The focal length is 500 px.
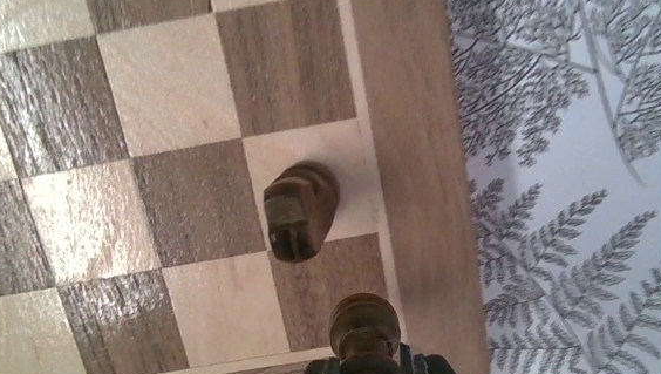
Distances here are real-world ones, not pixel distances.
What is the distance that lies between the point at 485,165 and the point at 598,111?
0.122 ft

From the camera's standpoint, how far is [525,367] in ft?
0.541

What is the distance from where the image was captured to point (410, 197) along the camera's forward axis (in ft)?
0.430

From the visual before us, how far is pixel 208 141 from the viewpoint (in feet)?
0.433

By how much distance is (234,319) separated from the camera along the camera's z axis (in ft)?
0.463

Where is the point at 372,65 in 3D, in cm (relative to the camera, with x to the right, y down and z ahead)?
(1.1, -3.0, 12.5)

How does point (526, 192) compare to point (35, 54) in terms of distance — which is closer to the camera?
point (35, 54)

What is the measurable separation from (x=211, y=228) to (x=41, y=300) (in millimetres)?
53

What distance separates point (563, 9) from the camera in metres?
0.142

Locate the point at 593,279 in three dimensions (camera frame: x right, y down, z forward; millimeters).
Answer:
(86, 30, 157)

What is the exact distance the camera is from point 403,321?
13.8 centimetres

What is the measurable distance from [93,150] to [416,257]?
0.291 ft

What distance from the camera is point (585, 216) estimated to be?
0.503ft

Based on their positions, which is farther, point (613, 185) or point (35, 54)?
point (613, 185)

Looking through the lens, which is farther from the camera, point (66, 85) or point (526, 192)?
point (526, 192)

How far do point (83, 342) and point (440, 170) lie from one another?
0.111 m

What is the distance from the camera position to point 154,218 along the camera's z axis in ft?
0.449

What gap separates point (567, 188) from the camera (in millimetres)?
152

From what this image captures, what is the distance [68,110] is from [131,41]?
0.080ft

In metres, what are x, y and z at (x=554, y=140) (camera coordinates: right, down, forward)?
(0.069, -0.014, 0.149)

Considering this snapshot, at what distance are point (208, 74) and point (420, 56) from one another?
53 mm
